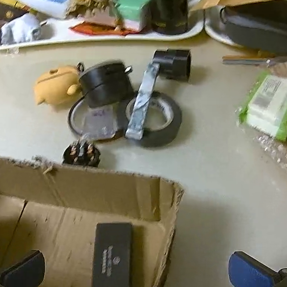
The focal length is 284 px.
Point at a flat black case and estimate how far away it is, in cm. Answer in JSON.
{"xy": [111, 262], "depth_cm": 22.4}
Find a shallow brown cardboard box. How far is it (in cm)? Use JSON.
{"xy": [80, 187], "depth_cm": 23.3}
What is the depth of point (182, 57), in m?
0.33
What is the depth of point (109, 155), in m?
0.31
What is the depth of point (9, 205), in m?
0.28
